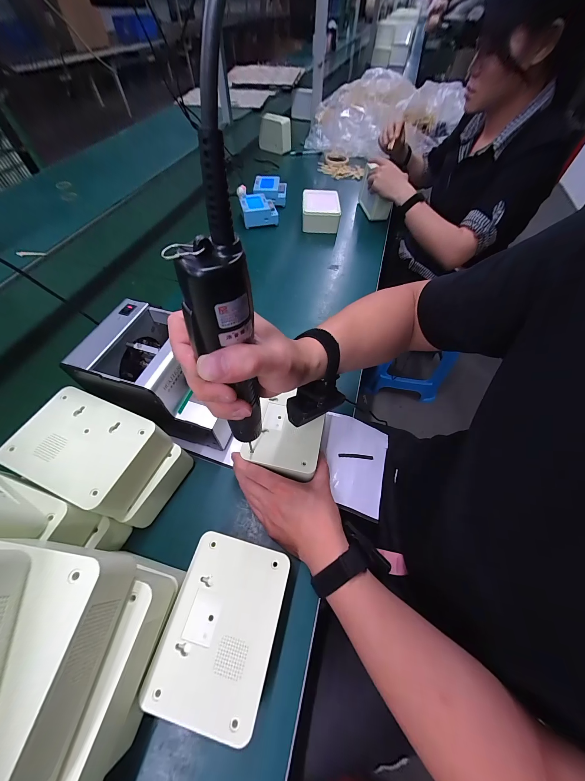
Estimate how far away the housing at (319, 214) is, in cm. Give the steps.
Edges: (321, 189), (321, 234)
Real size: about 12.9 cm
Size in the image = 234 - 189 = 45 px
Focal length: about 260 px
Depth = focal length * real size / size in the image = 260 * 12.9 / 45 = 74.5 cm
